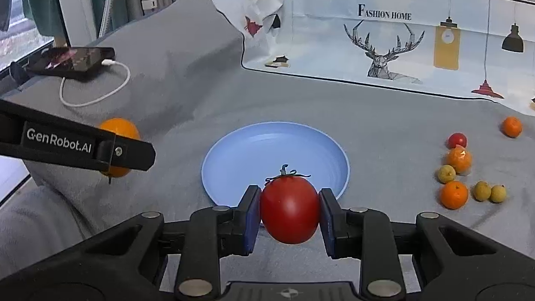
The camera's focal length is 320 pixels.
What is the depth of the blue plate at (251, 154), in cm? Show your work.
True size ≈ 20.1 cm
Edge pixels: (201, 168), (347, 156)
Size in the image = √((347 - 201)² + (168 - 156)²) = 146 px
Depth = focal length · true size / size in the image = 320 · 20.1 / 146 = 44.1 cm
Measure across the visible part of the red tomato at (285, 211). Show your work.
True size ≈ 2.7 cm
Edge pixels: (267, 229), (312, 186)
Size in the image = √((312 - 267)² + (229 - 186)²) = 62 px
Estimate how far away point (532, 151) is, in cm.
44.8
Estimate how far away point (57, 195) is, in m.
0.316
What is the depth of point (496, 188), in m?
0.376
